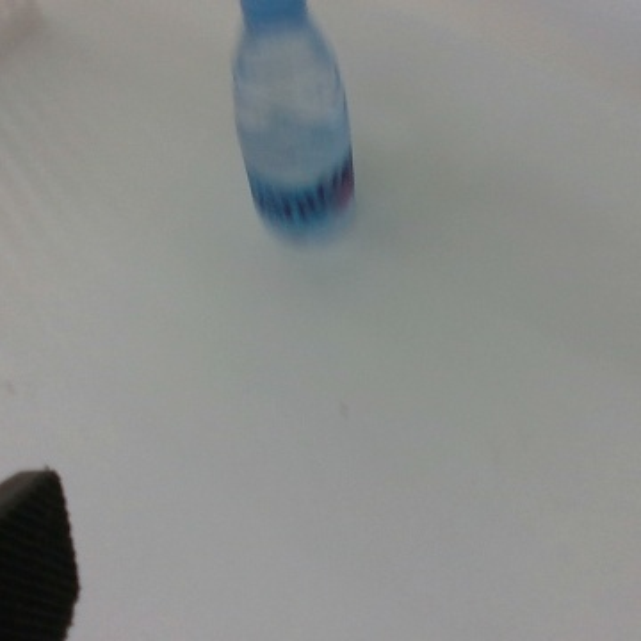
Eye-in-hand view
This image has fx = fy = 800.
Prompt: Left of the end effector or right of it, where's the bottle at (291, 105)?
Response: Left

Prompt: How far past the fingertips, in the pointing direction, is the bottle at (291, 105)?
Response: Around 13 in

